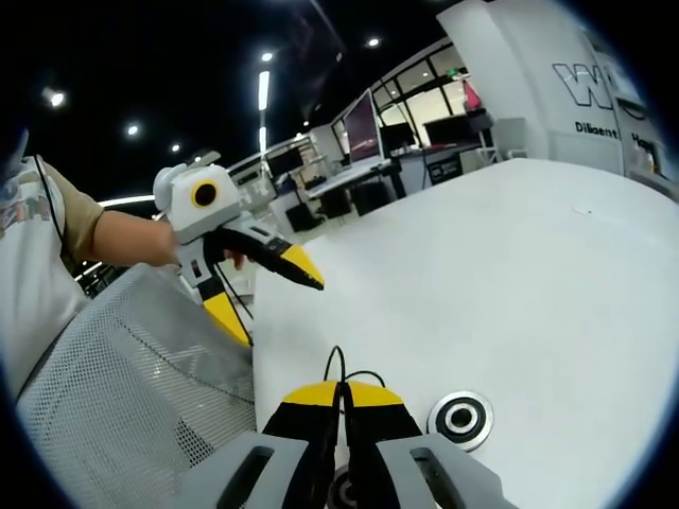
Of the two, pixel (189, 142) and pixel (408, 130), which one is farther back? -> pixel (189, 142)
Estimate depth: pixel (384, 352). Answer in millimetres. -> 188
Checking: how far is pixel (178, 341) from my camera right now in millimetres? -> 218
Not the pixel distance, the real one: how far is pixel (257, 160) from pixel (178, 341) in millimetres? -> 5063
